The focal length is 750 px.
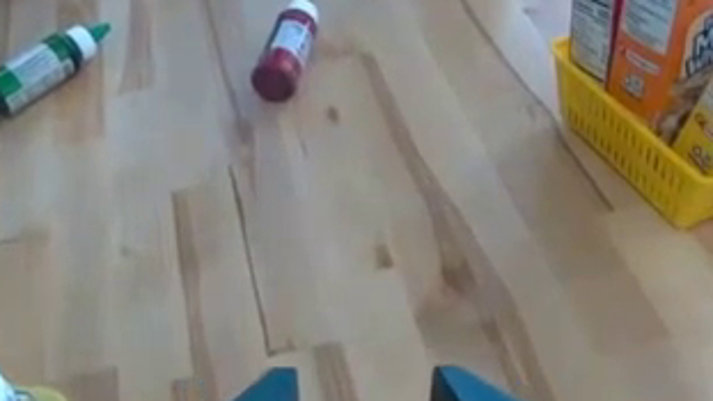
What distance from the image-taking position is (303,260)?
18.55 inches

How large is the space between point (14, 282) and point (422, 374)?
0.892ft

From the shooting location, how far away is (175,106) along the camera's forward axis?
592mm

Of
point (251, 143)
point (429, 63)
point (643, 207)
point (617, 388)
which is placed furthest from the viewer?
point (429, 63)

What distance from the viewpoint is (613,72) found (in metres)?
0.472

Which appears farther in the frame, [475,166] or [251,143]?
[251,143]

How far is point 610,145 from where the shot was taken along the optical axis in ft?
1.620

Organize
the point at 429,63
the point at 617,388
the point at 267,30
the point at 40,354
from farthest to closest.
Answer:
1. the point at 267,30
2. the point at 429,63
3. the point at 40,354
4. the point at 617,388

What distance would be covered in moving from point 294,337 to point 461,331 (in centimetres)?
9.6

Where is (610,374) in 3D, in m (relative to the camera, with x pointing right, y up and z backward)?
(0.135, -0.093, -0.400)

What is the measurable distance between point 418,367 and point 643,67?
0.215 meters

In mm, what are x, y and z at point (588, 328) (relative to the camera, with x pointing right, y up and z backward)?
(129, -72, -421)

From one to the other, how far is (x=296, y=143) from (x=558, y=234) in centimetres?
19.6

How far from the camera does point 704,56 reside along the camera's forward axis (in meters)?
0.436

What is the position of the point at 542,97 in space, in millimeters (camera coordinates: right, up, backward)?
(134, 74, -564)

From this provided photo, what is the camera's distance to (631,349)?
410mm

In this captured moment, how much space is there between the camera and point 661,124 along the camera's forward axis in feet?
1.497

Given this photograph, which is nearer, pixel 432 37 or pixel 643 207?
pixel 643 207

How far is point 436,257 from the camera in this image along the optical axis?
465mm

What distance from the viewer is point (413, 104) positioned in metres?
0.570

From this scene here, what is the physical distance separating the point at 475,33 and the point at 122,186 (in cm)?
30.6

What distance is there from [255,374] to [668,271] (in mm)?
248

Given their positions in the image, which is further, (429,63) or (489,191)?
(429,63)
